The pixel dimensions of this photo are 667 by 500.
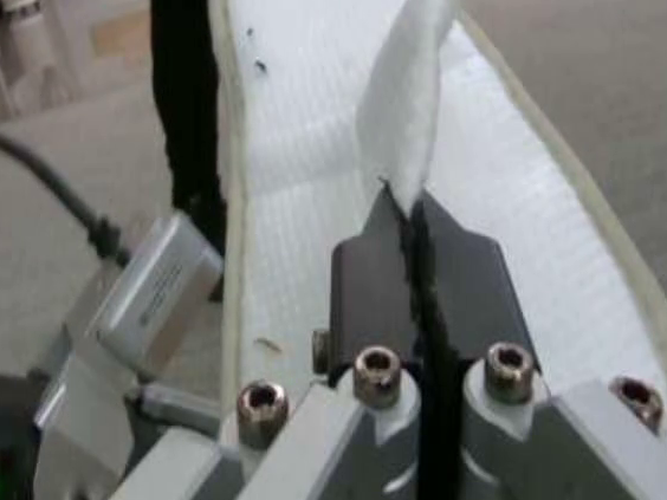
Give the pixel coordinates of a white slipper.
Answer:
(318, 98)

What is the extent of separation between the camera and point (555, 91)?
1328 millimetres

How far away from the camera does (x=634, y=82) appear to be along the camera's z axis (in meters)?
1.263

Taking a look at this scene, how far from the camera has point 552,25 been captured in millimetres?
1633

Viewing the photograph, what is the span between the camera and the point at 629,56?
1.369 m
